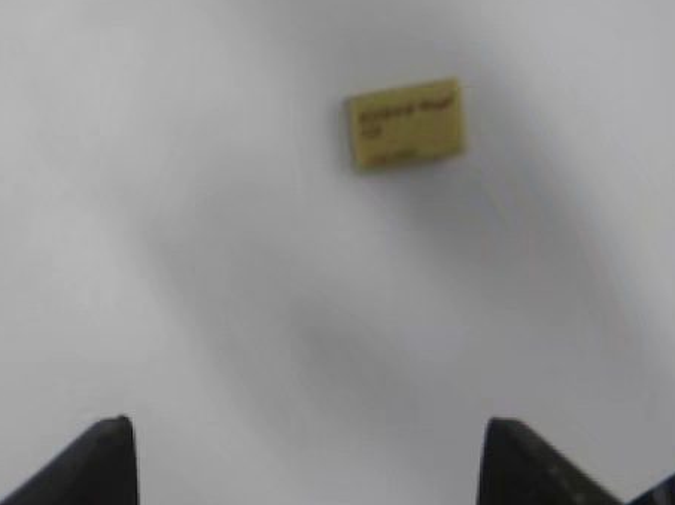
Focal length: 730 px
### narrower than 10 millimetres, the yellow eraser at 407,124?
No

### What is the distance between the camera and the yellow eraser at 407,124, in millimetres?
Roughly 212 millimetres

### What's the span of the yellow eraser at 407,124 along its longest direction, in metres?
Roughly 0.032 metres

